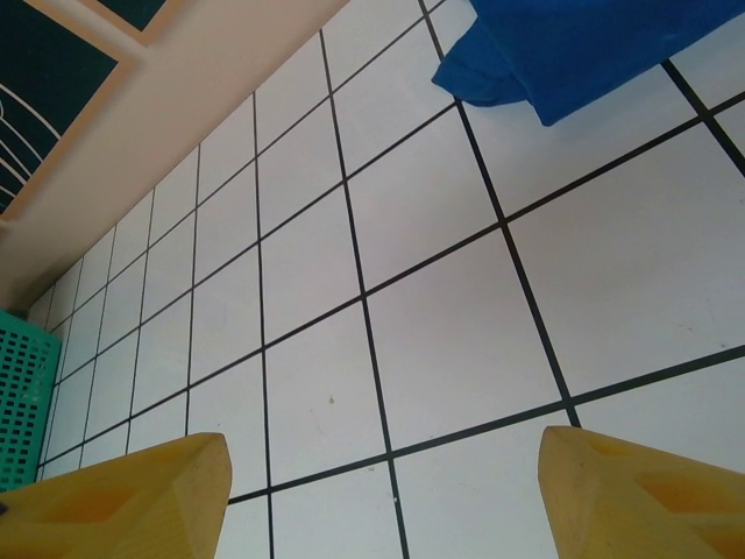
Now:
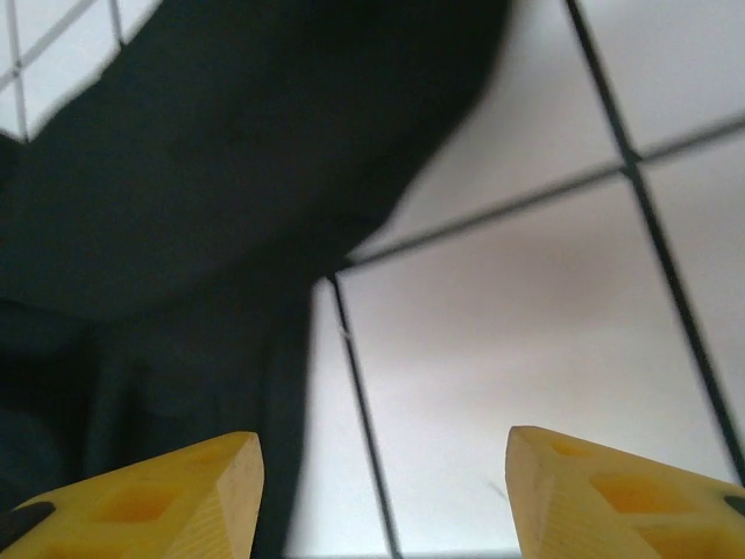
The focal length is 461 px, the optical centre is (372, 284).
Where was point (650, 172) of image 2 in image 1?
[579, 409]
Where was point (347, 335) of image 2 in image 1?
[397, 502]
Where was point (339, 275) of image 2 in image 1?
[393, 457]
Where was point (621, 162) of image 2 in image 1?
[562, 400]
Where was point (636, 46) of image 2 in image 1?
[567, 329]
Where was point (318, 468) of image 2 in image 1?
out of view
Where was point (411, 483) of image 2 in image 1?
out of view
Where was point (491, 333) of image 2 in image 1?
[489, 509]
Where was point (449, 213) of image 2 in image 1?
[462, 422]
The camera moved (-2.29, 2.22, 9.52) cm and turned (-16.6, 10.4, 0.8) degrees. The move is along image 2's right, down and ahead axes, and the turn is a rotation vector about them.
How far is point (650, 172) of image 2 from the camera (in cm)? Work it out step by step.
Same point in image 1: (579, 409)
Lens distortion: small
Without the rotation = (579, 409) rotated by (16.6, -10.4, -0.8) degrees = (480, 267)
Disparity in x = 480 - 650 = -170 px
Pixels from centre = 480 - 372 = 108 px
Depth = (focal length * move right - pixels from centre * move ahead) / disparity = (461 * (-2.29) - 108 * 9.52) / (-170) = (-1055.69 - 1028.16) / (-170) = -2083.85 / (-170) = 12.3 cm
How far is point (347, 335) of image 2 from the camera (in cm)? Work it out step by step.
Same point in image 1: (397, 502)
Lens distortion: small
Without the rotation = (397, 502) rotated by (16.6, -10.4, -0.8) degrees = (316, 355)
Disparity in x = 316 - 347 = -31 px
Pixels from centre = 316 - 372 = -56 px
Depth = (focal length * move right - pixels from centre * move ahead) / disparity = (461 * (-2.29) - (-56) * 9.52) / (-31) = (-1055.69 - (-533.12)) / (-31) = -522.57 / (-31) = 16.9 cm
